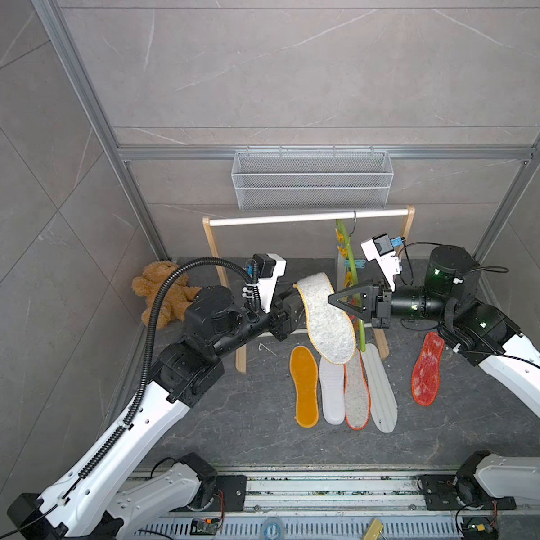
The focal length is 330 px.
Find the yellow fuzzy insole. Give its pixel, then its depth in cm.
(304, 366), 94.6 cm
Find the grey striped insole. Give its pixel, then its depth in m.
(384, 411), 0.870 m
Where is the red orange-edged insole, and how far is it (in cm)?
(426, 378), 92.5 cm
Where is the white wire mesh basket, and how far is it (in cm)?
(369, 182), 90.5 cm
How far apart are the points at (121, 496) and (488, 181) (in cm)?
120.7
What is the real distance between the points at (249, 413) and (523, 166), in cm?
105.8
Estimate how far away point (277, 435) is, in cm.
84.0
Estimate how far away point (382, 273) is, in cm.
52.4
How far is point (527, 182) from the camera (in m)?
0.998
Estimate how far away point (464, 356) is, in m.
0.499
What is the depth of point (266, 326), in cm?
54.7
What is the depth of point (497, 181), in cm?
104.3
